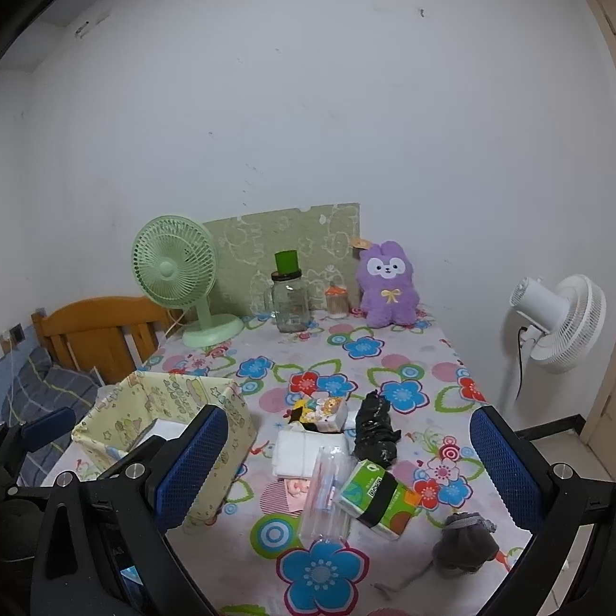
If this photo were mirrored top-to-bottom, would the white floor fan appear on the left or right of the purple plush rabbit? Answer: right
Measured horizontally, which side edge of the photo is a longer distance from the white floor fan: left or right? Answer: left
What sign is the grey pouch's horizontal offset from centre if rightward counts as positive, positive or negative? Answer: positive
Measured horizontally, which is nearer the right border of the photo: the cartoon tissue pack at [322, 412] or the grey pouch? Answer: the grey pouch
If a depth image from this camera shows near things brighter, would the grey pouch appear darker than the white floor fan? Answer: no
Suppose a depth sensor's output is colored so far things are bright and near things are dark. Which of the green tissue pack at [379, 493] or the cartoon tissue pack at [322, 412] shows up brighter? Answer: the cartoon tissue pack
